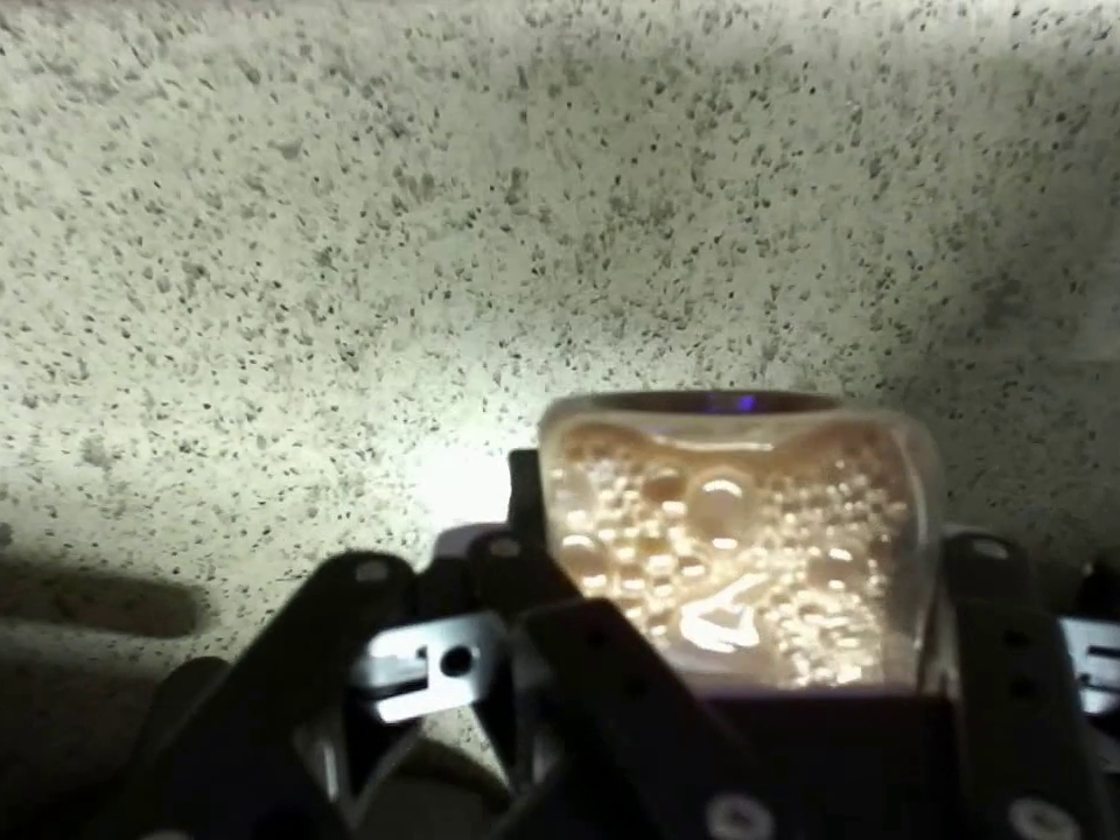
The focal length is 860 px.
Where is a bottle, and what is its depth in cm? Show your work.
Location: (725, 525)
Opposite edges: (549, 546), (939, 544)
Size in the image = √((939 - 549)² + (546 - 544)²) = 390 px
Real size ≈ 5.9 cm
Depth = focal length · real size / size in the image = 860 · 5.9 / 390 = 13.0 cm
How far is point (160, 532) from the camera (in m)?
0.355
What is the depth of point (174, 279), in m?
0.315
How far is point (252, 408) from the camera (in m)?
0.335
